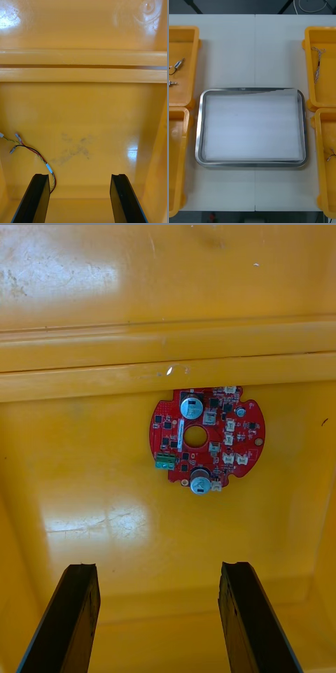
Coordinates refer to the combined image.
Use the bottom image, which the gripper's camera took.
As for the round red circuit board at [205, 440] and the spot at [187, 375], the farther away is the round red circuit board at [205, 440].
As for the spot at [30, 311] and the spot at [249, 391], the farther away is the spot at [249, 391].
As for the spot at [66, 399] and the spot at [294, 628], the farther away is the spot at [294, 628].
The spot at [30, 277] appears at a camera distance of 18 centimetres.
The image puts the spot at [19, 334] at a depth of 19 centimetres.
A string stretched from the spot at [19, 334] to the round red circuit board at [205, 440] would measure 16 centimetres.
